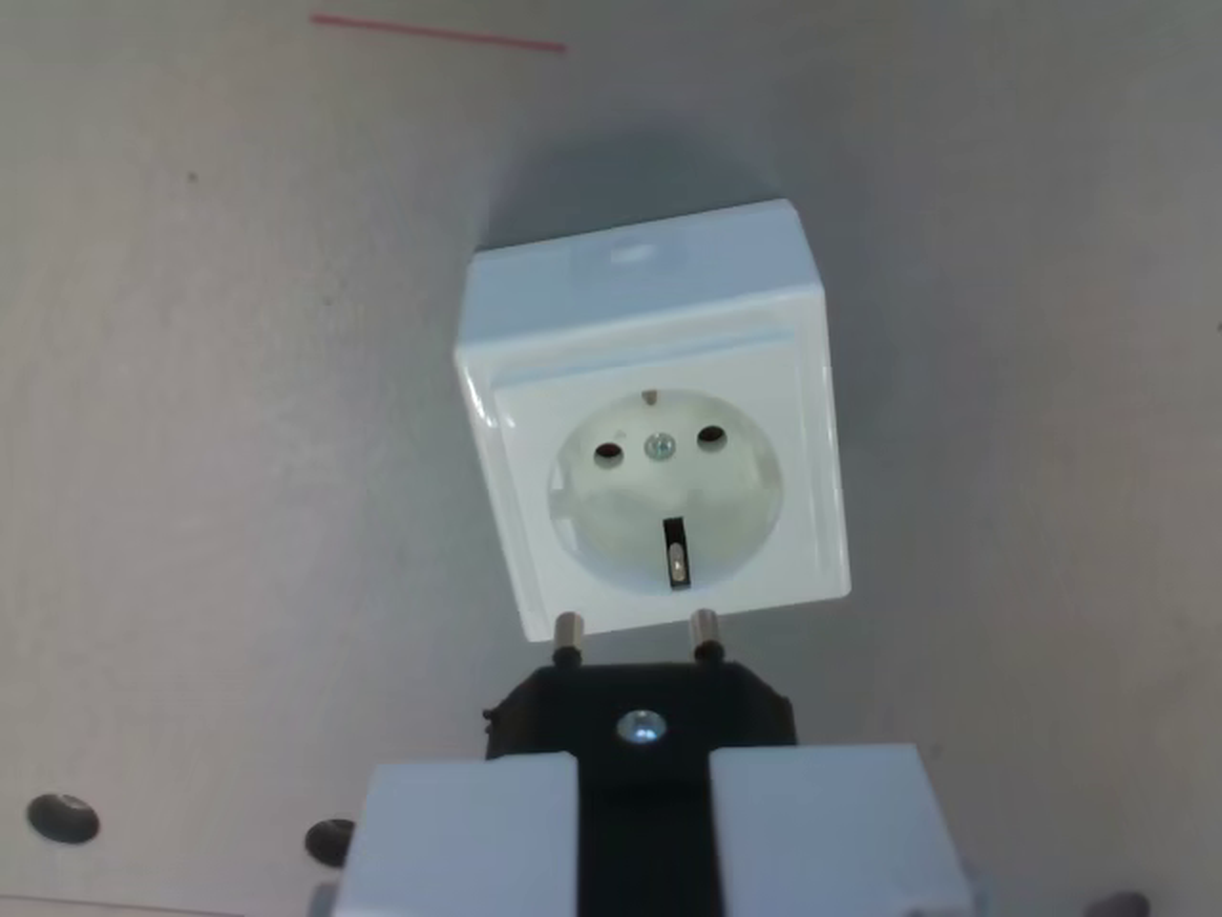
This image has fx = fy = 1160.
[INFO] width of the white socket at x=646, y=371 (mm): 58
